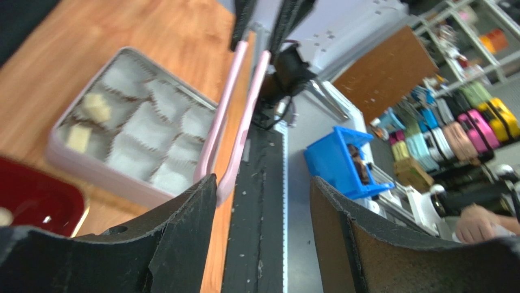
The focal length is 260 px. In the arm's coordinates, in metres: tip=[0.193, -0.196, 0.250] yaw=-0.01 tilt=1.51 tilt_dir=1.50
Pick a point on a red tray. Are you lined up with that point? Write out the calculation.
Red tray: pixel (44, 202)
Where the gripper would land if lowered straight down: (126, 256)
Gap right in the picture ≈ -0.095 m
Gap up in the picture ≈ 0.038 m
Picture right, in the arm's axes = (cos(yaw), sin(yaw)) = (cos(-0.01), sin(-0.01)) = (1.000, -0.010)
Picture up, in the arm's axes = (-sin(yaw), cos(yaw)) = (0.010, 1.000)
Move = gap right * picture right + gap up * picture up = -0.095 * (1.000, -0.010) + 0.038 * (0.010, 1.000) = (-0.095, 0.039) m
Target = tip + move = (0.193, -0.196) + (-0.095, 0.039) = (0.098, -0.157) m
Length of the move = sqrt((-0.095)^2 + 0.039^2) = 0.103 m
Lined up (within 0.02 m)? 0.103 >= 0.02, so no
